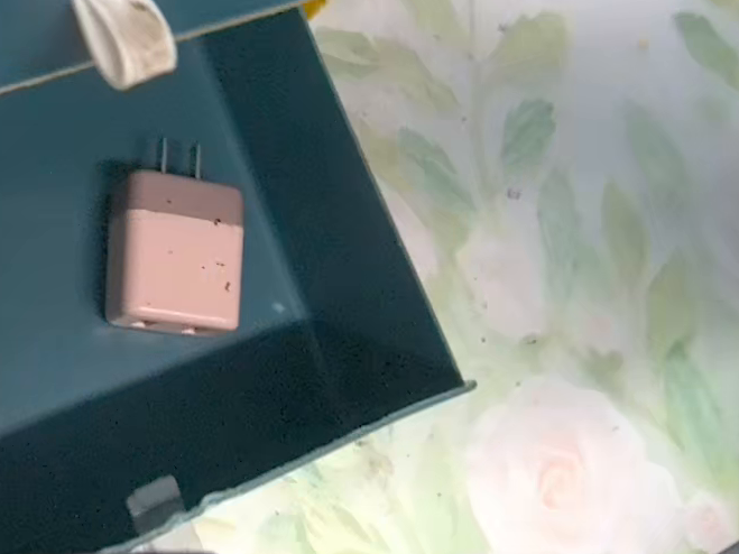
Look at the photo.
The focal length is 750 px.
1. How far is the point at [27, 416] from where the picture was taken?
0.224 metres
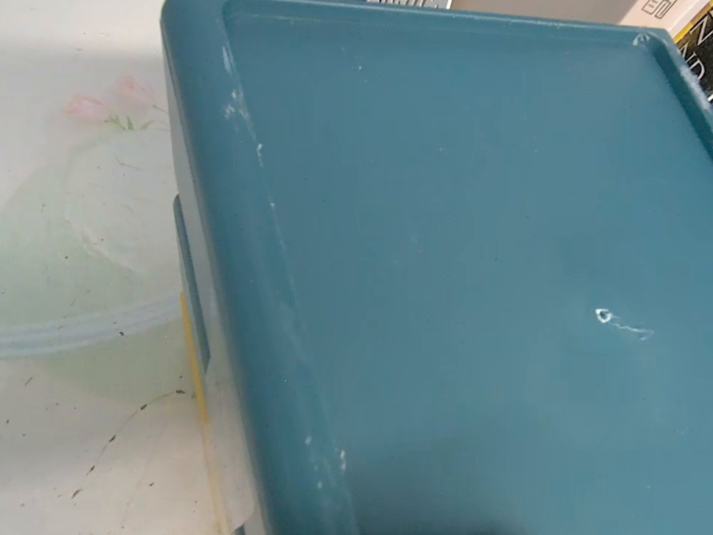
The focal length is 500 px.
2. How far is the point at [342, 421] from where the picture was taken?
0.094 metres
